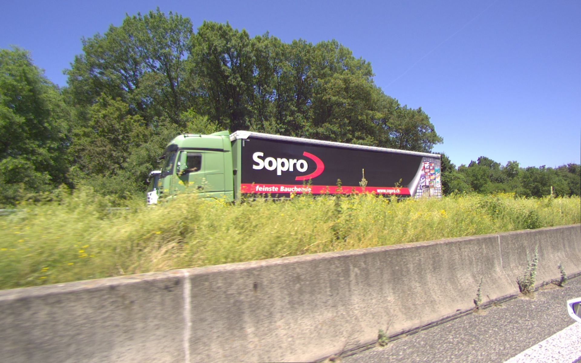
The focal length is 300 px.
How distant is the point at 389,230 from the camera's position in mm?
3990

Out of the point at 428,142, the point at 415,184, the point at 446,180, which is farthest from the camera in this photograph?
the point at 428,142

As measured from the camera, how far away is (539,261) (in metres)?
4.99

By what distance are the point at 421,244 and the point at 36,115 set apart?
28137 mm

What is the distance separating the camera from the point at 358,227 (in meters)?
3.95

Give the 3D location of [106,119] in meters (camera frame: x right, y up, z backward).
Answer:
(-18.33, 6.09, -29.26)

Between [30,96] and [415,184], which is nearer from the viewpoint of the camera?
[415,184]

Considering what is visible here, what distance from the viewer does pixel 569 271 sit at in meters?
5.28

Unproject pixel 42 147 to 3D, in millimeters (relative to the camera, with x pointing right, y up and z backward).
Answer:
(-18001, 2487, -21457)

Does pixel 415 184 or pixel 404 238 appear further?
pixel 415 184

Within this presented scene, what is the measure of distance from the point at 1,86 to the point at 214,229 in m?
26.2

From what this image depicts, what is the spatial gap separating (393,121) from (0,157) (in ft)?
189

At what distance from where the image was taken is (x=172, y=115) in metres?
44.8

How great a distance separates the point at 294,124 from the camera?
54.5m

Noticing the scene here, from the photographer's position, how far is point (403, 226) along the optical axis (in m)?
3.87

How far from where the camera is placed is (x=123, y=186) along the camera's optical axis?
22918 millimetres

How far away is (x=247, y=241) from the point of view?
9.39 ft

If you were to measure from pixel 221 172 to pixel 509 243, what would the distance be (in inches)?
376

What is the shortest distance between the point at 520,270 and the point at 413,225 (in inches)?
83.4

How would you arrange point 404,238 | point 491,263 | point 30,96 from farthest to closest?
point 30,96
point 491,263
point 404,238

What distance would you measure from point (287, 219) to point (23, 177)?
24.4 metres

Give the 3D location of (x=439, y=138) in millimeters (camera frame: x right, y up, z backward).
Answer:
(31861, 9361, -64599)

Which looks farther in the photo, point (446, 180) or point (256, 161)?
point (446, 180)
